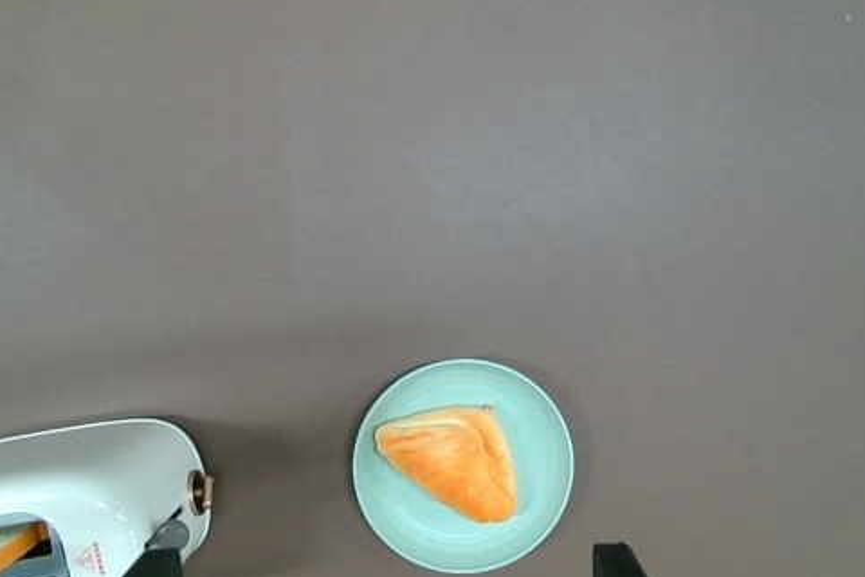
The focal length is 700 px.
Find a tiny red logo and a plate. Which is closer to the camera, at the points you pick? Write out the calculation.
Tiny red logo: pixel (92, 559), depth ~ 48.6 cm
Plate: pixel (437, 538), depth ~ 64.5 cm
Comparison: 48.6 < 64.5
Closer: tiny red logo
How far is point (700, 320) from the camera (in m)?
0.64
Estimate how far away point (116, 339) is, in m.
0.63
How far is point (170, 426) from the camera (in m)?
0.63
